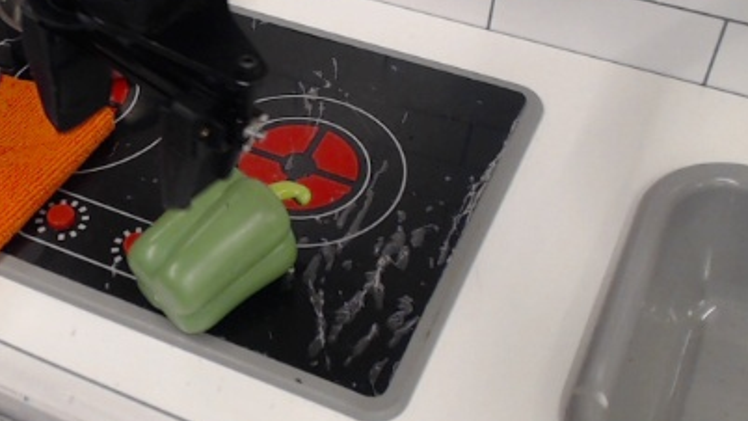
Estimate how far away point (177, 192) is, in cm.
36.4
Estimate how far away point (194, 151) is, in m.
0.341
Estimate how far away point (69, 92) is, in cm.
38.5
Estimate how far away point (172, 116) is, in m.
0.338
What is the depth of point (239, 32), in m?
0.331
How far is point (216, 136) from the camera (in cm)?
33.9
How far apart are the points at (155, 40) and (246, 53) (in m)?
0.027
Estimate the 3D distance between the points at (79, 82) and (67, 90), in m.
0.005
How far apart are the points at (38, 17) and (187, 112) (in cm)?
6.4
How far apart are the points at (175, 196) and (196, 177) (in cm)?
1.8
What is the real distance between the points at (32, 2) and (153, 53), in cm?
4.4
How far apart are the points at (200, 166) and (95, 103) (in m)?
0.072
